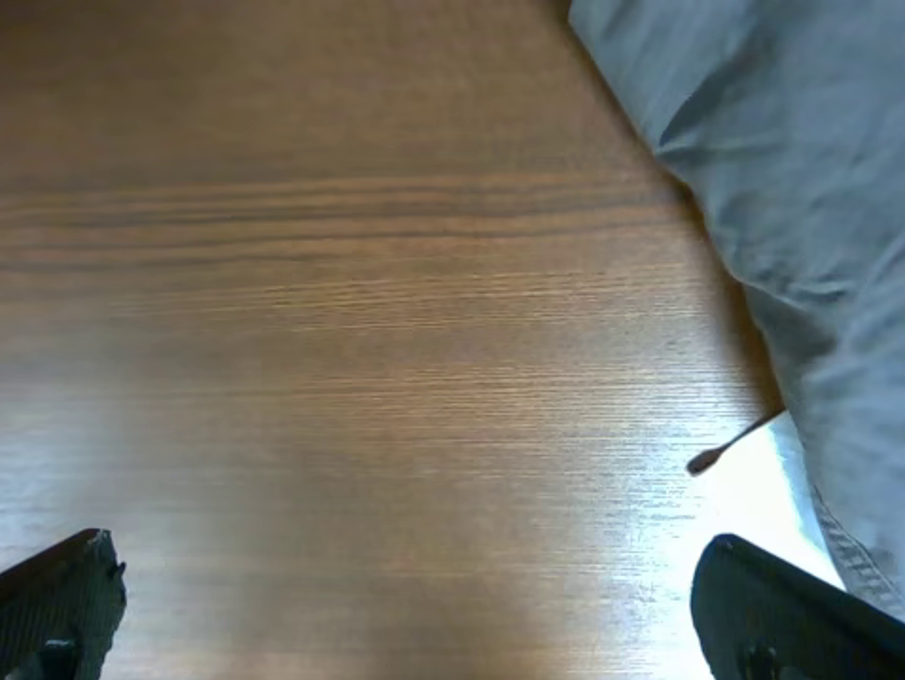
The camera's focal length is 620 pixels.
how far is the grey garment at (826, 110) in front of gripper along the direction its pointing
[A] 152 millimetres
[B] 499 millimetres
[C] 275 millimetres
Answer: [A]
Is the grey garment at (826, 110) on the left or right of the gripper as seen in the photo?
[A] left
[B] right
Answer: [B]
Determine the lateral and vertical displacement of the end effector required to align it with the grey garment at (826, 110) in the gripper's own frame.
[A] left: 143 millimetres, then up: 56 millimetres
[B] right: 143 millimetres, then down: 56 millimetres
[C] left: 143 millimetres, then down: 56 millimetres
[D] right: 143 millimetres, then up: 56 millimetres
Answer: [D]
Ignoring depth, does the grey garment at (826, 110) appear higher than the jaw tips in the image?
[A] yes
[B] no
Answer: [A]
